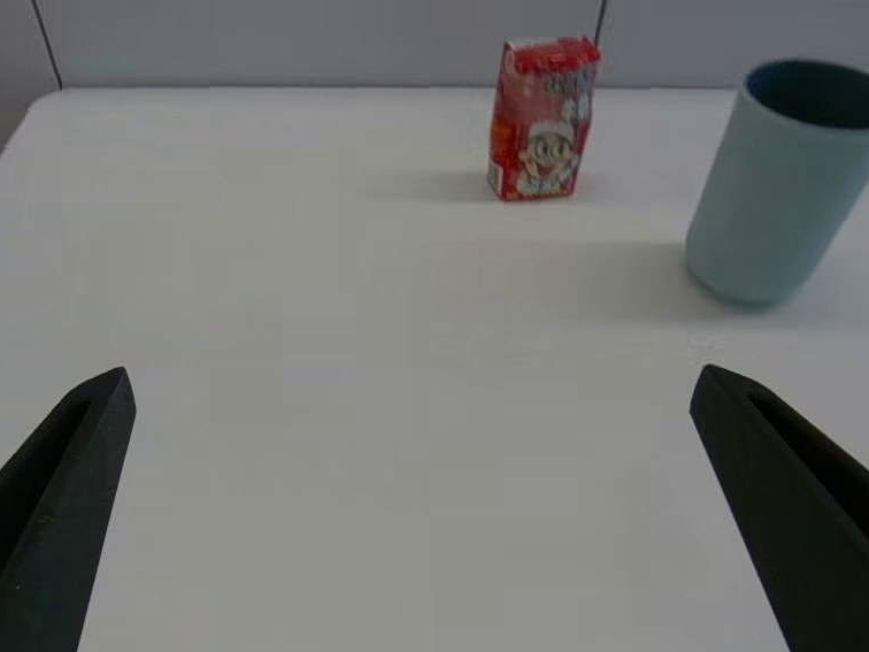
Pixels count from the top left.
Pushing the light-blue cylindrical cup leftward: does that bring it nearer the image centre? -> Yes
Which half, top or bottom, does the light-blue cylindrical cup occupy after the frame is given a three-quarter turn anticlockwise? -> Bottom
